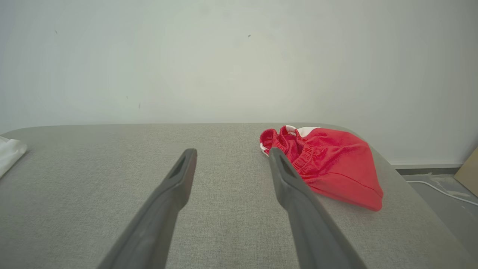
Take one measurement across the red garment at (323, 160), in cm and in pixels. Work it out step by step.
True size: about 18.0 cm
Endpoints: (260, 141), (377, 176)
Size in the image = sqrt((377 - 260)^2 + (176 - 141)^2) = 122 px
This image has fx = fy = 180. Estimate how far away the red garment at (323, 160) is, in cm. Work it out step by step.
Depth = focal length * true size / size in the image = 180 * 18.0 / 122 = 26.6 cm
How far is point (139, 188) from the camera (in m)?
0.287
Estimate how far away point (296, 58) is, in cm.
49.3
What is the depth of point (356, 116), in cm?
56.3
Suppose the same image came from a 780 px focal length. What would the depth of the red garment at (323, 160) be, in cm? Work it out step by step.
Depth = focal length * true size / size in the image = 780 * 18.0 / 122 = 115.1 cm
